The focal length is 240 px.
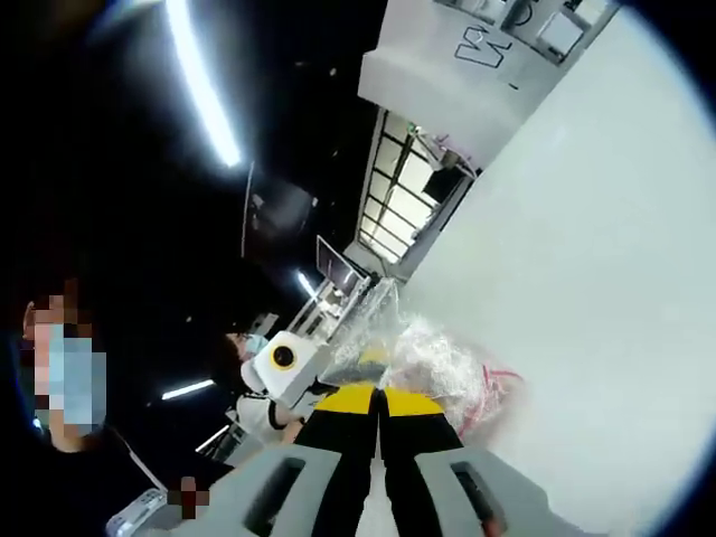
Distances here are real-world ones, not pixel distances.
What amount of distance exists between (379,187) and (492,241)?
4791mm

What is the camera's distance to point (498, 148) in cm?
201.1

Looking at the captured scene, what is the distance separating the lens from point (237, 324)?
417.1 centimetres

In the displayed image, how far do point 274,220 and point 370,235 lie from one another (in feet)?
17.25

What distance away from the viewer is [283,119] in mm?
2155

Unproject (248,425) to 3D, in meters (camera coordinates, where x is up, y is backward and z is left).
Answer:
(-0.437, -0.533, 0.366)

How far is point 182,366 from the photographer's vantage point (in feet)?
10.01

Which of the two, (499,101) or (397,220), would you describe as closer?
(499,101)

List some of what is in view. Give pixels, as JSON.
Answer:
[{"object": "white table", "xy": [604, 279]}, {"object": "crinkled clear bag", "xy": [431, 364]}]

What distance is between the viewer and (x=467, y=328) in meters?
0.22

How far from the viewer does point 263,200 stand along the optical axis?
84.1cm

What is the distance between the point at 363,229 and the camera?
6.11m

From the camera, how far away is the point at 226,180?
217.9 centimetres

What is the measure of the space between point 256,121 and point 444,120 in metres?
2.08

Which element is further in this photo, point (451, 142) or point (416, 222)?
point (416, 222)

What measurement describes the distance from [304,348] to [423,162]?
4.04m

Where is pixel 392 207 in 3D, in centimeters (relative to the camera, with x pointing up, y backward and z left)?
(157.7, -502.5, -44.6)

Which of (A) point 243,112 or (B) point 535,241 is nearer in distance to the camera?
(B) point 535,241
